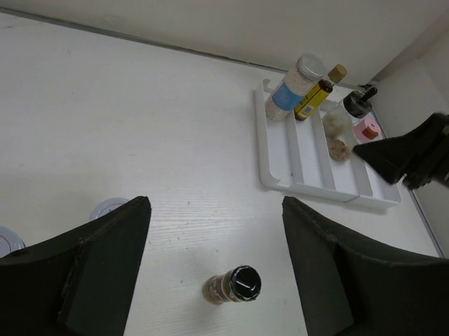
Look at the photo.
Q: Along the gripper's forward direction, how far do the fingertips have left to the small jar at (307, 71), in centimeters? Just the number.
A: 38.5
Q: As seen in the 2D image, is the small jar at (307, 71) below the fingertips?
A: no
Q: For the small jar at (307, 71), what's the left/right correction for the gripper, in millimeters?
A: right: 159
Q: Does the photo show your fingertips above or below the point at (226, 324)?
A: above
